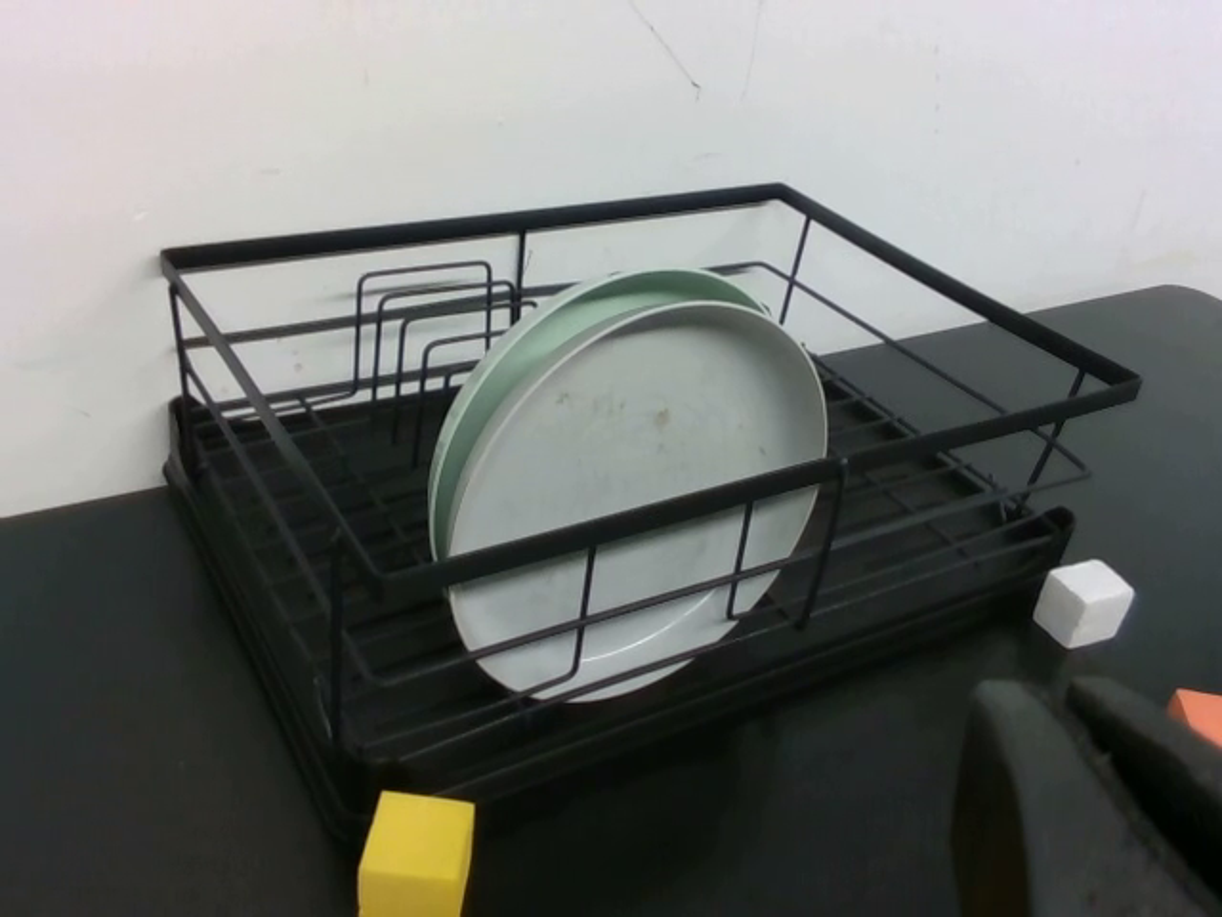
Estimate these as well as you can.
Input: distance from the small white block at pixel (1083, 602) to the plate at pixel (663, 402)?
Output: 25.8 centimetres
Input: teleop here, will the small white block fit between the pads at 1.7 centimetres open? (Y/N)
Output: N
Input: Tell me the distance from the camera to the plate at pixel (663, 402).
Output: 49.2 centimetres
Input: Need depth of the small white block from the camera.
Output: 59.1 centimetres
